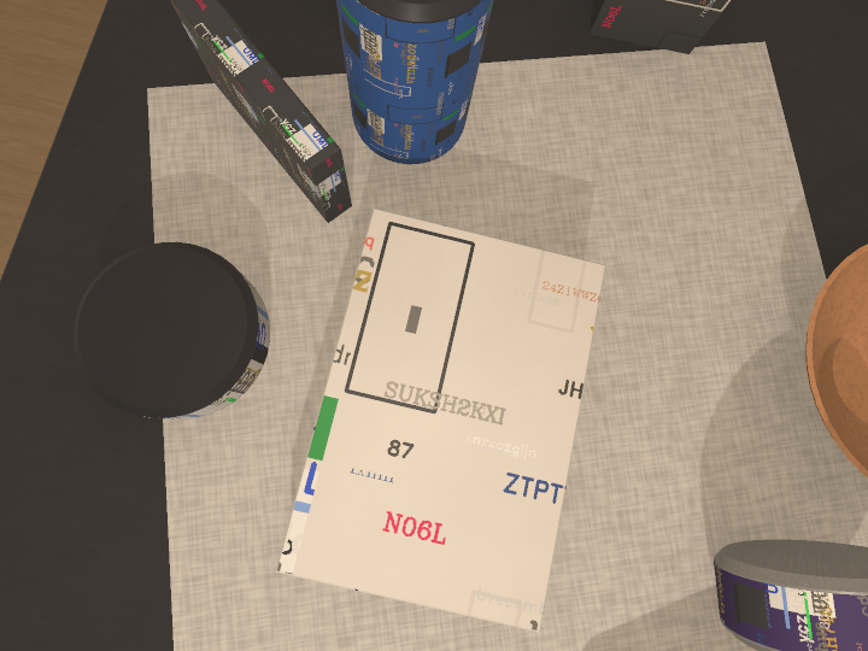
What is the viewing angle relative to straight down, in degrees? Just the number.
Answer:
11
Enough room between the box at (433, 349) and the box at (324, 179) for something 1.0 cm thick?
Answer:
Yes.
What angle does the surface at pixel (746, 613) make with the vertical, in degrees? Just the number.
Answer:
12
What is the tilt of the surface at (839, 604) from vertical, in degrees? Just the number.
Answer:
60
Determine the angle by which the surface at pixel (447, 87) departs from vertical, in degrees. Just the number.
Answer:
0
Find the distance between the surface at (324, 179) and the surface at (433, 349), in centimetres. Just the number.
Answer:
9.5
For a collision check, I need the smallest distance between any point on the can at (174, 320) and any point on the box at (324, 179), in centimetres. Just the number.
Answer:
5.3
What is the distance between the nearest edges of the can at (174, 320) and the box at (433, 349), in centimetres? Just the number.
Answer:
3.8
